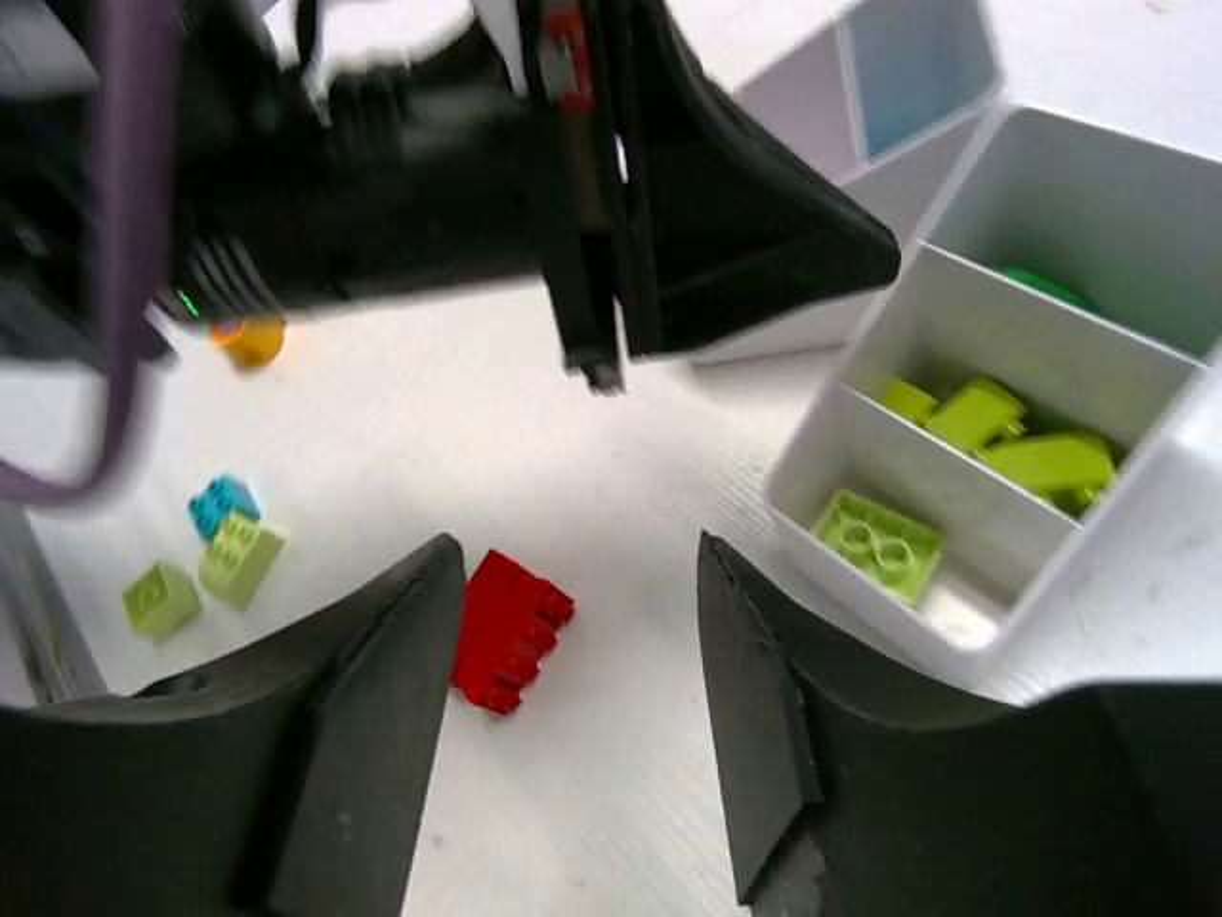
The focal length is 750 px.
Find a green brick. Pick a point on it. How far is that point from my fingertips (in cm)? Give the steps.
Where the fingertips would meet: at (579, 553), depth ≈ 14.9 cm
Green brick: at (243, 549), depth ≈ 43.0 cm
Forward = object depth - fingertip depth = 43.0 - 14.9 = 28.1 cm
Right of the fingertips ≈ -20.7 cm
Down from the fingertips ≈ 2.9 cm
Total distance = sqrt(forward^2 + right^2 + down^2) = sqrt(28.1^2 + (-20.7)^2 + 2.9^2) = 35.0 cm
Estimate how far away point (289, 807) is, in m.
0.071
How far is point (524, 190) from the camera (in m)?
0.171
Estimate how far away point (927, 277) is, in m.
0.265
